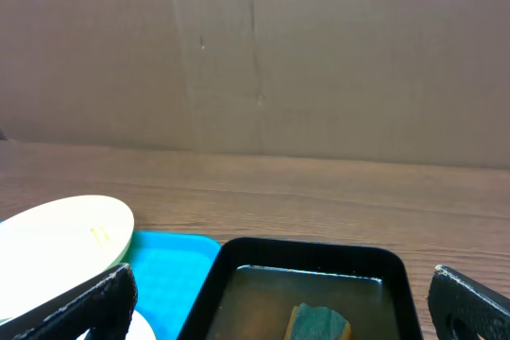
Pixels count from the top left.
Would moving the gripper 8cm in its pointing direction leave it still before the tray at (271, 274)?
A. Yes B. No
A
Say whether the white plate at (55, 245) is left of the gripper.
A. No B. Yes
B
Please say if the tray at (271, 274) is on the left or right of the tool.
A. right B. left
B
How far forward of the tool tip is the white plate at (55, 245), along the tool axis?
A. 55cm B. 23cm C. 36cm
B
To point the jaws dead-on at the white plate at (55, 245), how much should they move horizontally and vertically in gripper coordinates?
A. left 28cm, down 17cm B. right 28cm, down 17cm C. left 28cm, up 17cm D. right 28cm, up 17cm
A
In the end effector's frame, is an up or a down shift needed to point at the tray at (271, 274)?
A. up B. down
B
